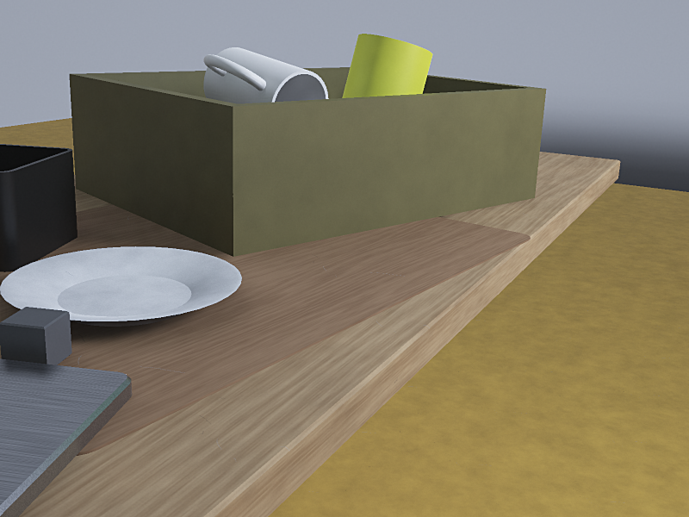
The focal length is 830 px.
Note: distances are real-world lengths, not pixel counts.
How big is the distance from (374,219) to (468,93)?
16.2 centimetres

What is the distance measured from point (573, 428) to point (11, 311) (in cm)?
162.7

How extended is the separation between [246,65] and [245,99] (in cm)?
3.6

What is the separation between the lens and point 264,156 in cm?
66.5

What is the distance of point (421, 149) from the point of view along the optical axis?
0.783 metres

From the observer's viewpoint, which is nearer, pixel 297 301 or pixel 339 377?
pixel 339 377

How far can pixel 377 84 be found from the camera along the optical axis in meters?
0.794

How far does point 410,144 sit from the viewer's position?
0.771m

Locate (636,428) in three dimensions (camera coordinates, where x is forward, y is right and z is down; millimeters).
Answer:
(1945, 685, 400)

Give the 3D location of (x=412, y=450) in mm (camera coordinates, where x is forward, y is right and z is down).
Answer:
(1812, 148, 419)

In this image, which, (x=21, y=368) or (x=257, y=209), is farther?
(x=257, y=209)

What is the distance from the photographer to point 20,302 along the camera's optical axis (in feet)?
1.673

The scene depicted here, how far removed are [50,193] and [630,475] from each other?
1.468 meters

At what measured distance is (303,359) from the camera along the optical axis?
1.585 feet

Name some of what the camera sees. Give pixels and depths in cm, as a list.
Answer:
- plate [122,284]: 58.1 cm
- block [36,336]: 44.4 cm

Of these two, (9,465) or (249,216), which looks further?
(249,216)

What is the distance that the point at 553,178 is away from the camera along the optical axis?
1042mm

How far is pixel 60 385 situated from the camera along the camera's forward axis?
41.0cm
